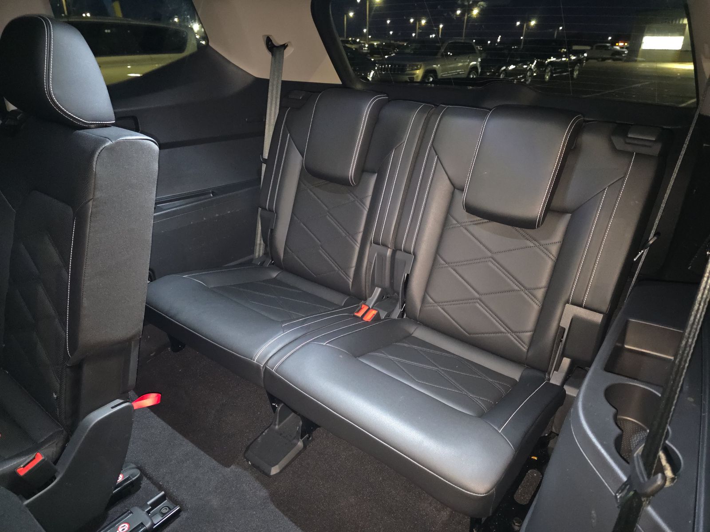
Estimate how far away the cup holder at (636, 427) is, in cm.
76.2
